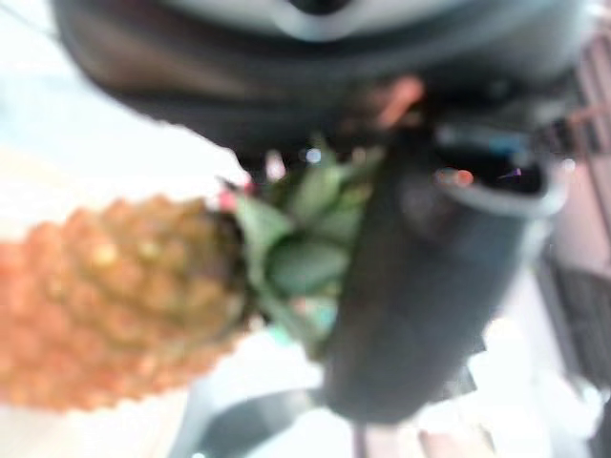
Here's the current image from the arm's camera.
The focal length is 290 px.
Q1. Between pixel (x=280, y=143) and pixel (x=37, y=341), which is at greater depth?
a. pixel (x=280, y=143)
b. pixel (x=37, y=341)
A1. b

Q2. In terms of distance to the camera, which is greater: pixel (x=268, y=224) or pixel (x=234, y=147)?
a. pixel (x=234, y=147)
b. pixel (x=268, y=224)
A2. b

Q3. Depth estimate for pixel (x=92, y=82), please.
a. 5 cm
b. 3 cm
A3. a

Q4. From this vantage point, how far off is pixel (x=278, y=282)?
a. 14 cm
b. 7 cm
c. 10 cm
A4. c

